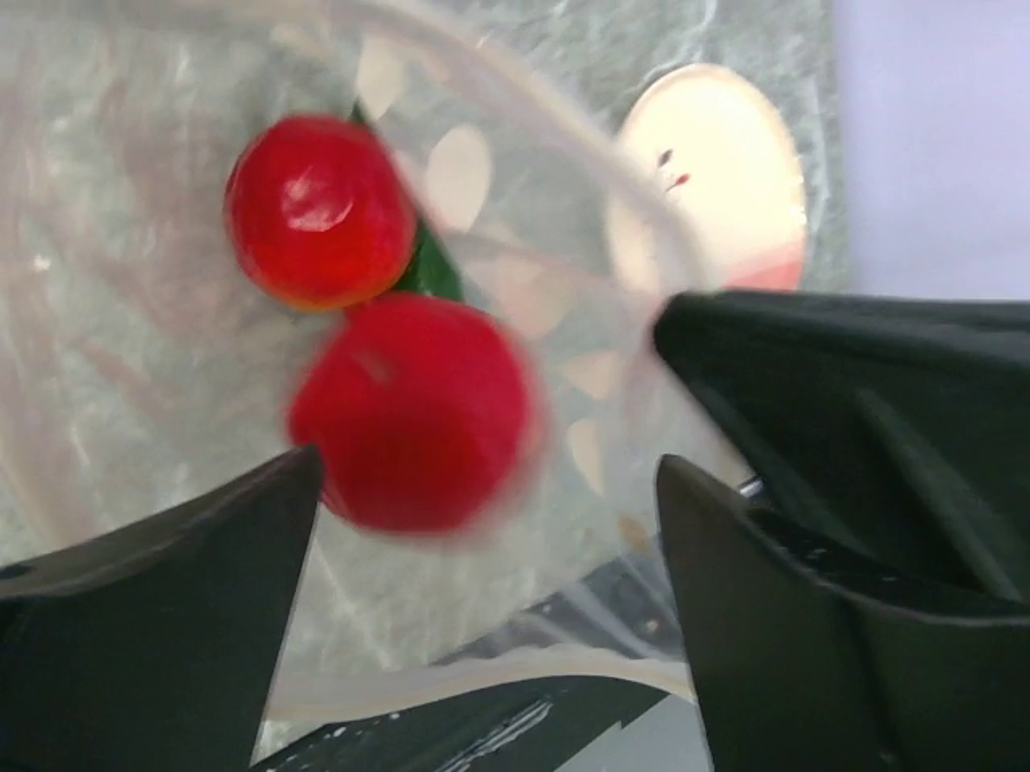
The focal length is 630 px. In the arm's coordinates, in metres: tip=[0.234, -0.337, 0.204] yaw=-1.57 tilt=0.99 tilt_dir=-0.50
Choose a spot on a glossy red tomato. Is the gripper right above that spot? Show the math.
Glossy red tomato: pixel (319, 216)
Spot straight below the gripper: (271, 405)
Offset right in the picture ≈ 0.002 m
Offset up in the picture ≈ 0.079 m
Picture right, in the arm's axes = (cos(yaw), sin(yaw)) = (cos(-1.57), sin(-1.57)) = (0.001, -1.000)
Picture up, in the arm's axes = (-sin(yaw), cos(yaw)) = (1.000, 0.001)
Move = offset right × picture right + offset up × picture up = 0.002 × (0.001, -1.000) + 0.079 × (1.000, 0.001) = (0.079, -0.002) m
New position = tip + move = (0.234, -0.337) + (0.079, -0.002) = (0.313, -0.339) m
Length of the move = √(0.079² + (-0.002)²) = 0.079 m
Lined up (within 0.02 m)? 0.079 ≥ 0.02, so no
